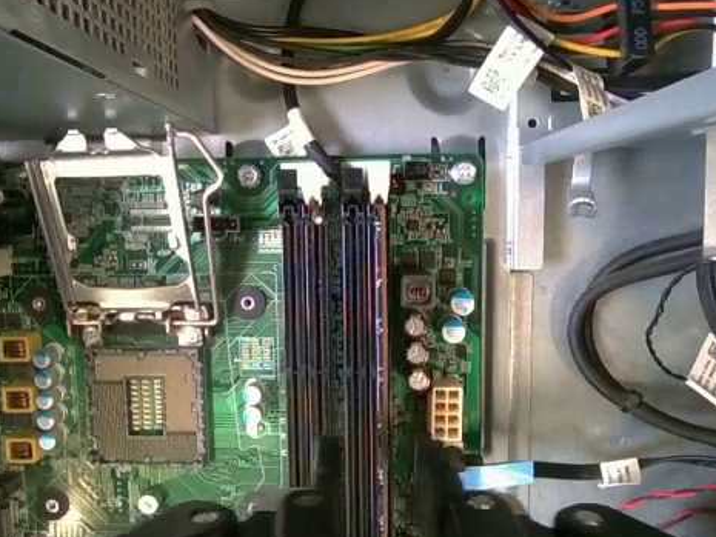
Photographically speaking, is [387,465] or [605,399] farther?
[605,399]

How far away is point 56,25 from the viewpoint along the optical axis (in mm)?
104

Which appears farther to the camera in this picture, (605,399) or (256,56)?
(605,399)

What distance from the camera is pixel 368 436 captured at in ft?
0.652

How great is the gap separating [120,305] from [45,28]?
0.122 metres

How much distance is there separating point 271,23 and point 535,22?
91mm

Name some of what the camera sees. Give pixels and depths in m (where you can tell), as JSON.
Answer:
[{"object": "bare processor socket", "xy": [140, 403], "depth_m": 0.214}, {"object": "loose cables", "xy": [645, 340]}]

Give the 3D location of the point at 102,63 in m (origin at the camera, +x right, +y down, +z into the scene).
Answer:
(-0.052, -0.042, 0.122)

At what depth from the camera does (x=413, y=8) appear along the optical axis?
209 millimetres

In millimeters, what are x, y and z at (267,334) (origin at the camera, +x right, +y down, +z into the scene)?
(-32, 23, 212)

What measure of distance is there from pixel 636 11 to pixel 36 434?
238 millimetres

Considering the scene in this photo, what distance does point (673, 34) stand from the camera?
0.599ft

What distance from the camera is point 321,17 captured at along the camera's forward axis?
0.688ft

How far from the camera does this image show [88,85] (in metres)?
0.126

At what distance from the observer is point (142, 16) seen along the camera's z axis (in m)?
0.146

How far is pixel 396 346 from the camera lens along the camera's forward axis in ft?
0.678

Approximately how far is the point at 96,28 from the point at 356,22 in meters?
0.109
